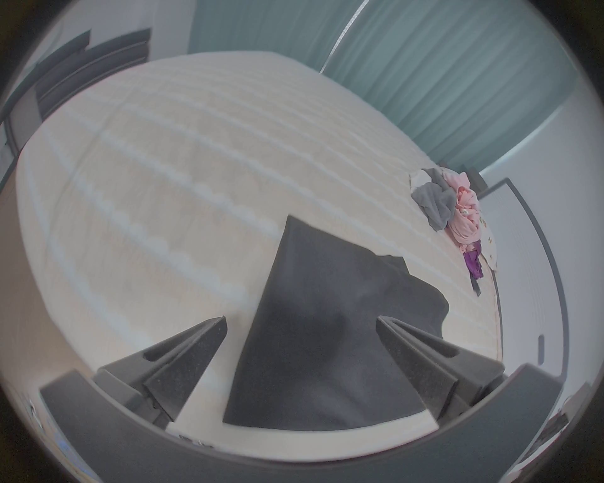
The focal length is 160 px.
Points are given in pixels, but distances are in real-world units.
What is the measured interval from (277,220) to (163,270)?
127 millimetres

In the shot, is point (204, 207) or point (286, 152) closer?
point (204, 207)

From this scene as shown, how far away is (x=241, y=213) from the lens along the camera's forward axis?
17.2cm

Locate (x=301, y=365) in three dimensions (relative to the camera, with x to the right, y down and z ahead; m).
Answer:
(-0.001, 0.109, 0.121)

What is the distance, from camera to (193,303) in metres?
0.12

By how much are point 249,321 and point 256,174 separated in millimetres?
173

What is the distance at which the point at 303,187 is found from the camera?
8.85 inches

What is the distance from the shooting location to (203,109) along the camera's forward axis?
214mm

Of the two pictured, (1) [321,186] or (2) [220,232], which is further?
(1) [321,186]

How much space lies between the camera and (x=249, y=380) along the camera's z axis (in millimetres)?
103

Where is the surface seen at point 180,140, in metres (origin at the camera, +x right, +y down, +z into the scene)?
(-0.171, -0.143, 0.173)

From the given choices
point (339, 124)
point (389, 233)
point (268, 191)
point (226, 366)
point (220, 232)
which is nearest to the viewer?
point (226, 366)

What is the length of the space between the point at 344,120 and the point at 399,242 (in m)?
0.41

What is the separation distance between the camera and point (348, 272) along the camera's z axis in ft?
0.58

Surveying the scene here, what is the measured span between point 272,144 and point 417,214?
0.38 metres

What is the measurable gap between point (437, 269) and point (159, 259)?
0.48 m

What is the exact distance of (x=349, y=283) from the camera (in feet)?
0.56

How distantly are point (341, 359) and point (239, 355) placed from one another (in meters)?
0.09

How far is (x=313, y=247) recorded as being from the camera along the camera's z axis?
0.582ft

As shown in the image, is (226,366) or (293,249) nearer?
(226,366)

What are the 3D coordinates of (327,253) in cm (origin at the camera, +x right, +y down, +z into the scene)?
(2.8, 1.4, 17.9)

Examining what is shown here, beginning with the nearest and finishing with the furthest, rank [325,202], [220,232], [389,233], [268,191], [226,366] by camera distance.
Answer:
[226,366] < [220,232] < [268,191] < [325,202] < [389,233]

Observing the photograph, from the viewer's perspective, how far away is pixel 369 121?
55.9 cm
